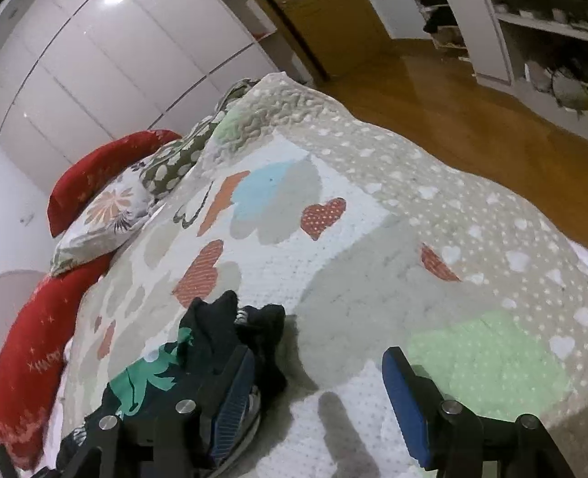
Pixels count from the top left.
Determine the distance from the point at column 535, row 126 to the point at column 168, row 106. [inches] I'd say 88.7 in.
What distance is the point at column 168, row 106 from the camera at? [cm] The point at column 168, row 106 sits about 181.3 cm away.
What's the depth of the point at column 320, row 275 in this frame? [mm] Approximately 208 mm.
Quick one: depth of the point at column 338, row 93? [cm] The depth is 201.9 cm.
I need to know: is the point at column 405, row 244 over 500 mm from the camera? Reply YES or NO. NO
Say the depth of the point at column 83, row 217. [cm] Its depth is about 71.1 cm.
